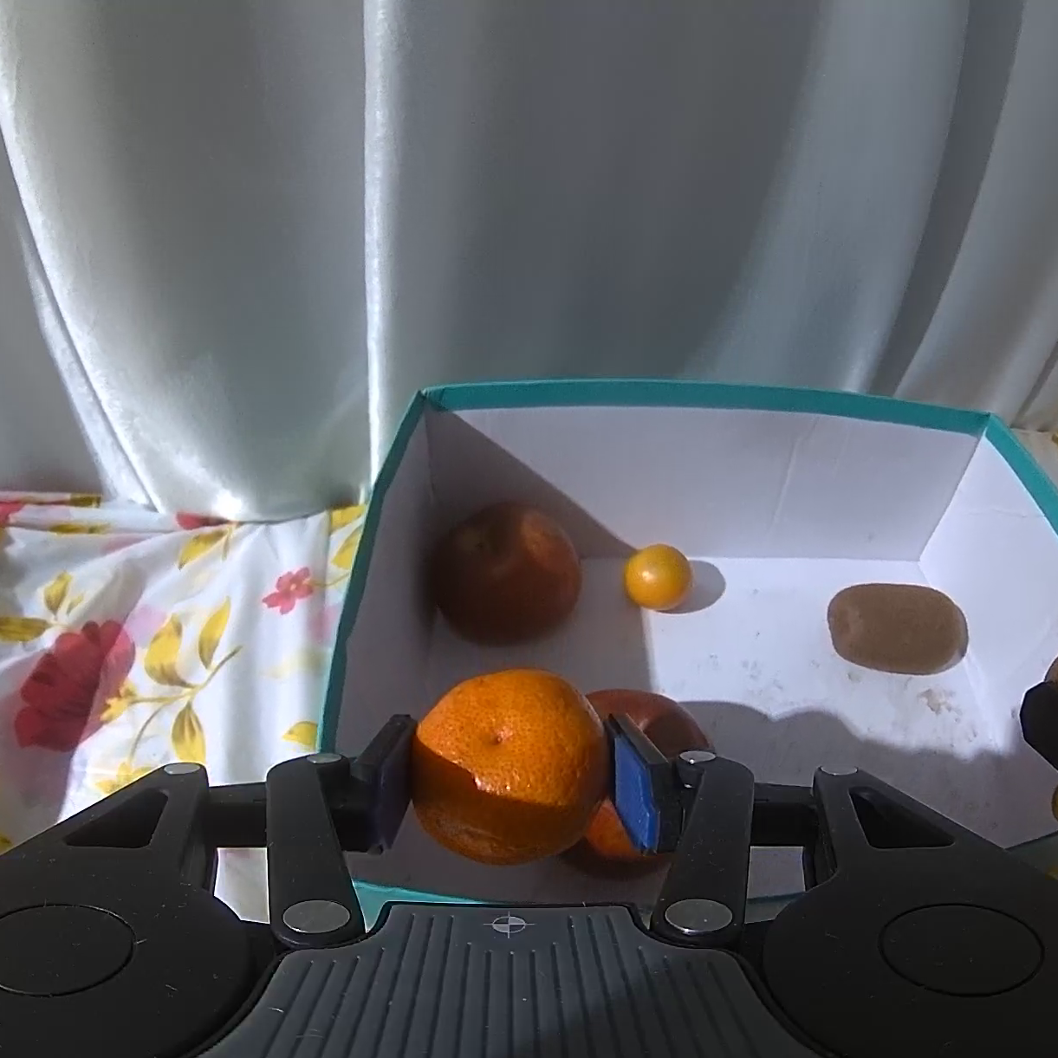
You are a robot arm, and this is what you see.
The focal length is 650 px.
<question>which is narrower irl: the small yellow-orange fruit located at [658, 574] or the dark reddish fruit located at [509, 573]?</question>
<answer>small yellow-orange fruit</answer>
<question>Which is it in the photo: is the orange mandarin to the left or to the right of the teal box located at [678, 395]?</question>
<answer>left</answer>
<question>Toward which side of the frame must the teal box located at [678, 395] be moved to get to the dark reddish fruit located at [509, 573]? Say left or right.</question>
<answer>left</answer>
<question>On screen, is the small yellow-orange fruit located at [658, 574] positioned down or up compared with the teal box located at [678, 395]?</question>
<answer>down</answer>
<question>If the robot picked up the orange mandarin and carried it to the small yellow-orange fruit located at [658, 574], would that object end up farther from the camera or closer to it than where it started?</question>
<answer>farther</answer>
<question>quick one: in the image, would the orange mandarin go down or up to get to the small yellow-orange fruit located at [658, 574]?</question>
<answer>up</answer>
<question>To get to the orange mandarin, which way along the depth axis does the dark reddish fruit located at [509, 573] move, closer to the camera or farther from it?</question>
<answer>closer</answer>
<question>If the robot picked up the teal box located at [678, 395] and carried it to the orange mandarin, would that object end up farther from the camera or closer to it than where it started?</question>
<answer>closer</answer>
